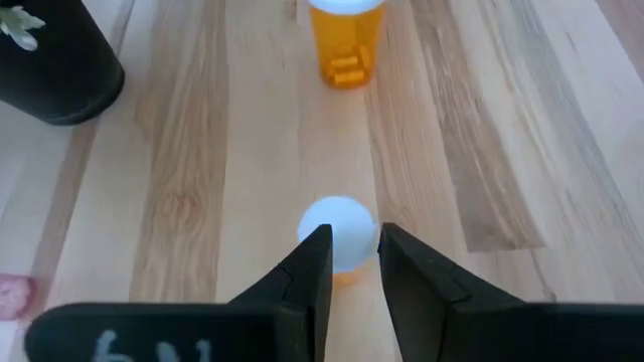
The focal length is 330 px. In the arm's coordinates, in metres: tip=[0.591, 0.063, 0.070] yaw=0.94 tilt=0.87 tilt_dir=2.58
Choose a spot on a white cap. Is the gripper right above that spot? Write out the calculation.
White cap: at (336, 210)
Going straight down, the gripper lands at: (358, 238)
Error right in the image ≈ -0.007 m
Error up in the image ≈ 0.008 m
Image right, in the arm's axes = (cos(yaw), sin(yaw)) = (cos(0.94), sin(0.94)) = (0.590, 0.808)
Image up, in the arm's axes = (-sin(yaw), cos(yaw)) = (-0.808, 0.590)
Move = error right × image right + error up × image up = -0.007 × (0.590, 0.808) + 0.008 × (-0.808, 0.590) = (-0.011, -0.001) m
Target = tip + move = (0.591, 0.063) + (-0.011, -0.001) = (0.580, 0.062) m
Length of the move = √((-0.011)² + (-0.001)²) = 0.011 m
Lined up (within 0.02 m)? 0.011 < 0.02, so yes
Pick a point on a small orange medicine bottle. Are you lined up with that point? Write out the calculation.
Small orange medicine bottle: at (345, 19)
Going straight down, the gripper lands at: (358, 238)
Error right in the image ≈ -0.001 m
Error up in the image ≈ 0.116 m
Image right, in the arm's axes = (cos(yaw), sin(yaw)) = (cos(0.94), sin(0.94)) = (0.590, 0.808)
Image up, in the arm's axes = (-sin(yaw), cos(yaw)) = (-0.808, 0.590)
Move = error right × image right + error up × image up = -0.001 × (0.590, 0.808) + 0.116 × (-0.808, 0.590) = (-0.094, 0.068) m
Target = tip + move = (0.591, 0.063) + (-0.094, 0.068) = (0.497, 0.131) m
Length of the move = √((-0.094)² + 0.068²) = 0.116 m
Lined up (within 0.02 m)? 0.116 ≥ 0.02, so no
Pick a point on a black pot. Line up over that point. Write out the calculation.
Black pot: at (61, 79)
Going straight down, the gripper lands at: (358, 238)
Error right in the image ≈ -0.165 m
Error up in the image ≈ 0.105 m
Image right, in the arm's axes = (cos(yaw), sin(yaw)) = (cos(0.94), sin(0.94)) = (0.590, 0.808)
Image up, in the arm's axes = (-sin(yaw), cos(yaw)) = (-0.808, 0.590)
Move = error right × image right + error up × image up = -0.165 × (0.590, 0.808) + 0.105 × (-0.808, 0.590) = (-0.182, -0.071) m
Target = tip + move = (0.591, 0.063) + (-0.182, -0.071) = (0.409, -0.008) m
Length of the move = √((-0.182)² + (-0.071)²) = 0.195 m
Lined up before the move (within 0.02 m)? 0.195 ≥ 0.02, so no
